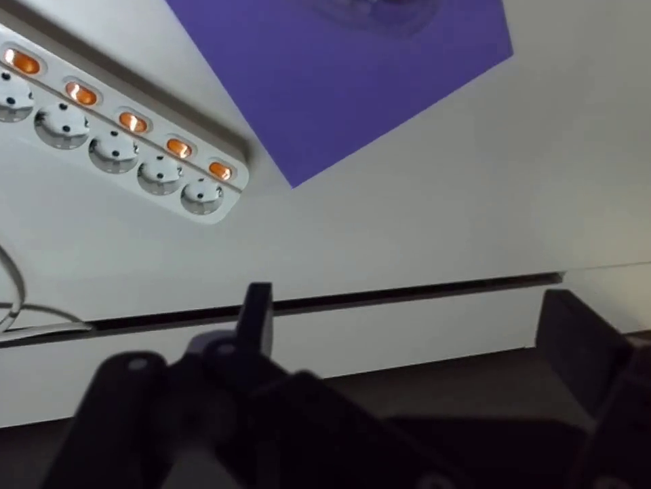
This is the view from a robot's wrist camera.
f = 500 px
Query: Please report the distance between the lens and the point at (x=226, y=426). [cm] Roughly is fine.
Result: 12 cm
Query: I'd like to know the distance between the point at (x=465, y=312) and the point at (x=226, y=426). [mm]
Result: 670 mm
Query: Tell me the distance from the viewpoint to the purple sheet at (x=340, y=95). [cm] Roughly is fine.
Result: 47 cm
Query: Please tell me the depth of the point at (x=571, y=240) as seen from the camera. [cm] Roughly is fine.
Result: 71 cm
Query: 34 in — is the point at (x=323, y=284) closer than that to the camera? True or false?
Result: true
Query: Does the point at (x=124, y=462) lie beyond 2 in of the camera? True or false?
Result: true
